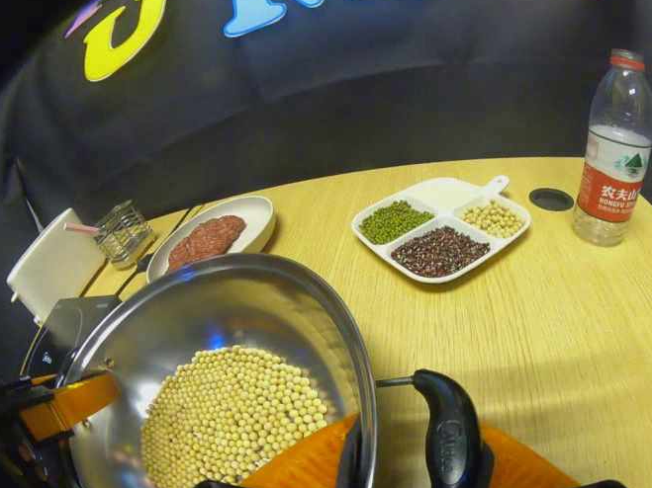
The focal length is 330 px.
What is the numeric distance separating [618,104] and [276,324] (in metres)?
0.33

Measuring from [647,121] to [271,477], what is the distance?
13.37 inches

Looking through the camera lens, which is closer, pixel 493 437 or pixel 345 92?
pixel 493 437

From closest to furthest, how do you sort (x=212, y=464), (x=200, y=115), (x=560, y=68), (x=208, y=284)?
(x=212, y=464)
(x=208, y=284)
(x=560, y=68)
(x=200, y=115)

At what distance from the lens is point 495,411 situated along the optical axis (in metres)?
0.15

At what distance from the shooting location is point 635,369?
11.9 cm

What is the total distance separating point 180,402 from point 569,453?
28.0cm

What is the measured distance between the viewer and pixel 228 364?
0.23 meters

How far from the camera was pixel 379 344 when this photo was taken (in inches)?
9.01

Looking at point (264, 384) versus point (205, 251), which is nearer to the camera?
point (264, 384)

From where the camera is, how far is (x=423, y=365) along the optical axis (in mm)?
198

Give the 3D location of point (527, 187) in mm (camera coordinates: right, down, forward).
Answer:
(254, -93, 349)

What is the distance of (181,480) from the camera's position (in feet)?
0.49

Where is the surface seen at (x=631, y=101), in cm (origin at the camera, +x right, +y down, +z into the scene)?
(21.7, -14.4, 13.6)

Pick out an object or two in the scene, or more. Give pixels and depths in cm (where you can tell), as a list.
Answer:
- pot (219, 317): 24.2 cm
- water bottle (614, 154)
- cooktop (55, 332)

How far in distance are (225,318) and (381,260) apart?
16.3 cm

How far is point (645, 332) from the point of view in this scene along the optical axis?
13.5cm

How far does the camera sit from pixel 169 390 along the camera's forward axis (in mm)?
224
